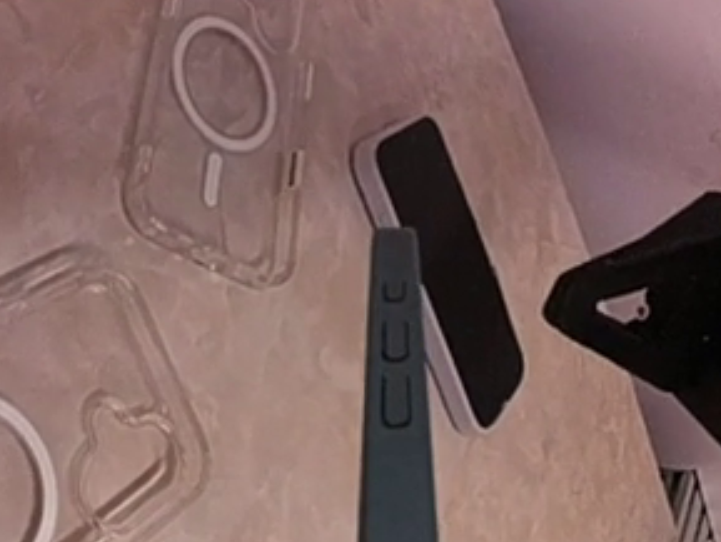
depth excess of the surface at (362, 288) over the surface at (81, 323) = 124mm.
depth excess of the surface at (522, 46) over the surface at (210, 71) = 340mm.
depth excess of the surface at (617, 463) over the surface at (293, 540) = 283mm.
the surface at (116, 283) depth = 268mm.
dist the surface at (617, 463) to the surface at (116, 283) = 432mm.
